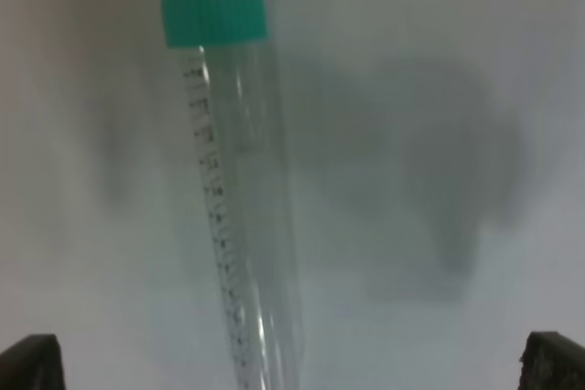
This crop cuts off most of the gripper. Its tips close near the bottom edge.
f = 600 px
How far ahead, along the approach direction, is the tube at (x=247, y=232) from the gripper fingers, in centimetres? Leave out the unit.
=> 4.1
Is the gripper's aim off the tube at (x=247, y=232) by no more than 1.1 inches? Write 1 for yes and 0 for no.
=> 1
